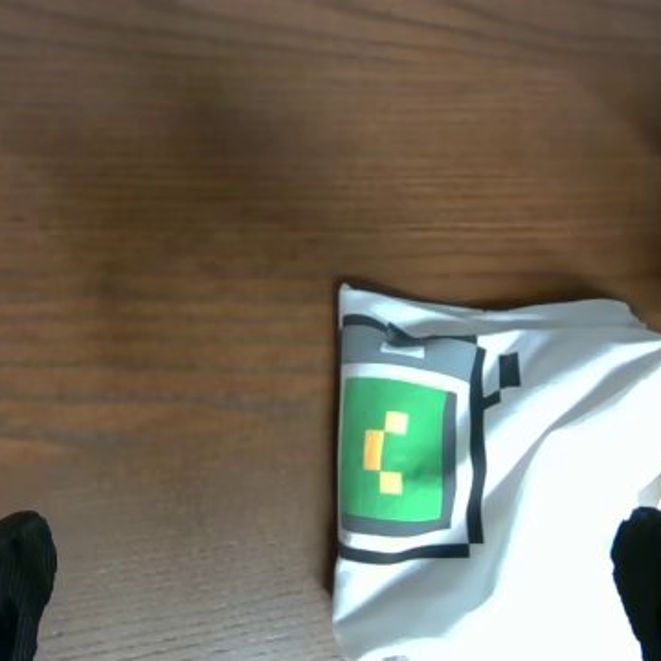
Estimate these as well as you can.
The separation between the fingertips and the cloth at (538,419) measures 17.0 centimeters.
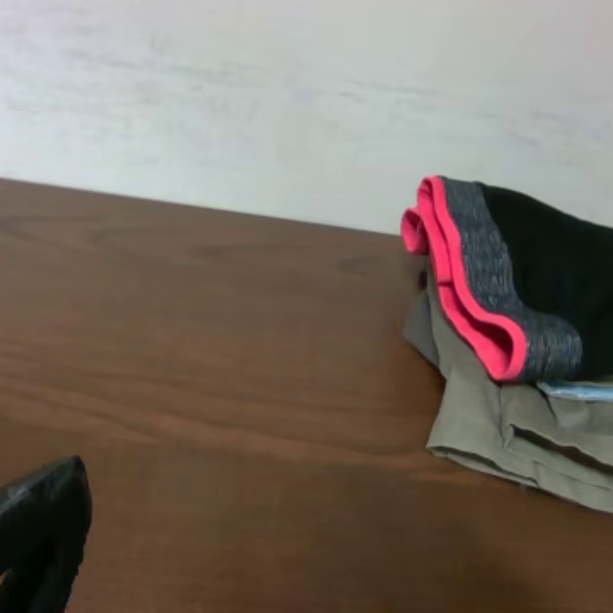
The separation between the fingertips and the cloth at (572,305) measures 31.5 centimeters.
